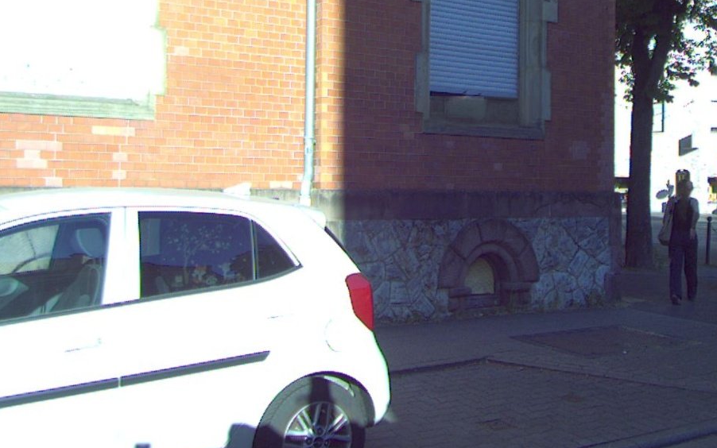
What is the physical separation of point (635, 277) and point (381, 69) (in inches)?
256

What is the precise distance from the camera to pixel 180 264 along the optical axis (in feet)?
12.1

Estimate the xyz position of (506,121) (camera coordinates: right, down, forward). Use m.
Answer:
(1.77, -1.19, 9.30)

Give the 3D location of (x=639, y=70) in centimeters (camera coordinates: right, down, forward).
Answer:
(529, -279, 1466)

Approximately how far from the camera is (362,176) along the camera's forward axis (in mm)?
8206

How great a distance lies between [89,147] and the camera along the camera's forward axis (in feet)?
22.8

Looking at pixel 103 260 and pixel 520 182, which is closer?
pixel 103 260

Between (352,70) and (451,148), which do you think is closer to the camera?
(352,70)

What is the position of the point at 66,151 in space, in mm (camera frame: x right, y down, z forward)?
(-2563, -615, 6805)

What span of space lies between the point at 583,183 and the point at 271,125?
4255mm

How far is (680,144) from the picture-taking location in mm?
51064

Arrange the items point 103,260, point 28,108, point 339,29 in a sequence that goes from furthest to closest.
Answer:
1. point 339,29
2. point 28,108
3. point 103,260

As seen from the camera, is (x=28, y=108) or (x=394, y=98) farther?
(x=394, y=98)

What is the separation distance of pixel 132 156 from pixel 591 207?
18.9 ft

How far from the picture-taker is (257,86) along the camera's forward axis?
7.76m

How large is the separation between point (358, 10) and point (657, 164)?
48.2 metres

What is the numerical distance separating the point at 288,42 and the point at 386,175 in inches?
67.5

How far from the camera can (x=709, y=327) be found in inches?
327

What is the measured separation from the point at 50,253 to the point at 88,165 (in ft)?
8.51

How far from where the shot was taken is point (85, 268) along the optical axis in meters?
3.43

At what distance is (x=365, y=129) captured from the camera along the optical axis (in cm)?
819

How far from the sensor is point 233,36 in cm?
758

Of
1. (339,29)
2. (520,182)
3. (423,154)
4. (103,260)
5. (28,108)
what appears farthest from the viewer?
(520,182)
